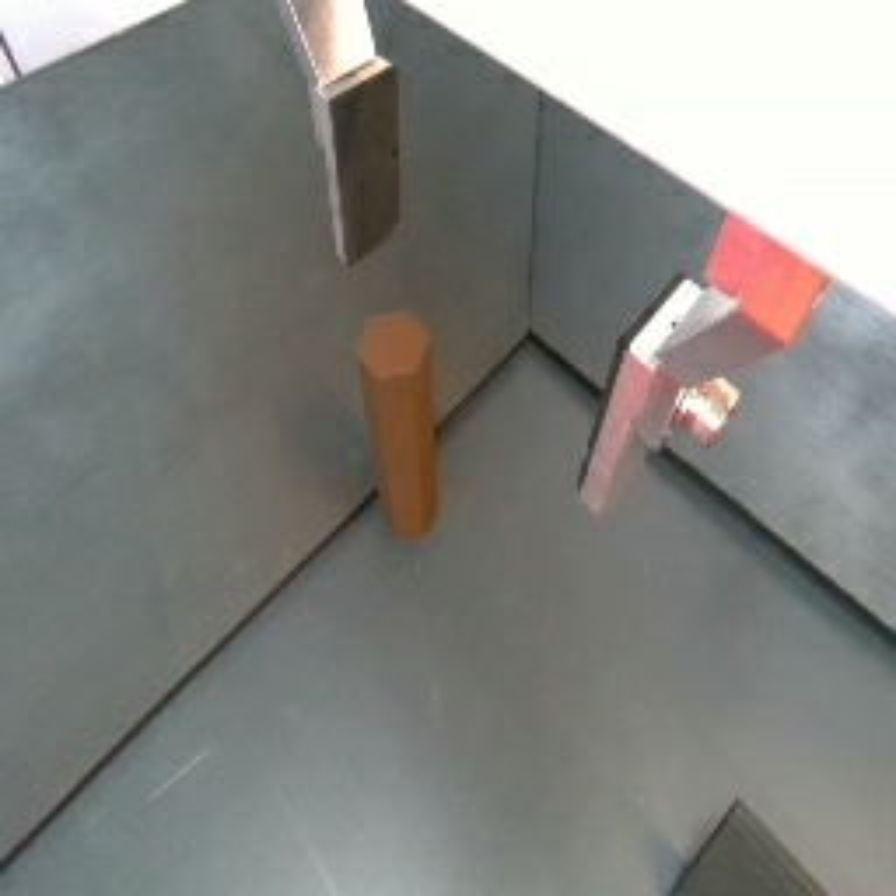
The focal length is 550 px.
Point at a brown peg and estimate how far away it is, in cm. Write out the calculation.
Position in the image: (393, 351)
Edge pixels: (369, 427), (432, 423)
Size in the image = sqrt((432 - 369)^2 + (427 - 423)^2) = 63 px
Real size ≈ 3.0 cm
Depth = focal length * real size / size in the image = 550 * 3.0 / 63 = 26.2 cm
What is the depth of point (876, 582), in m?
0.27
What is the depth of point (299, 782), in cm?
25.5
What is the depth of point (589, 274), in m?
0.35
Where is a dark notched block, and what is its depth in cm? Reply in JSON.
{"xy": [743, 855], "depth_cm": 20.9}
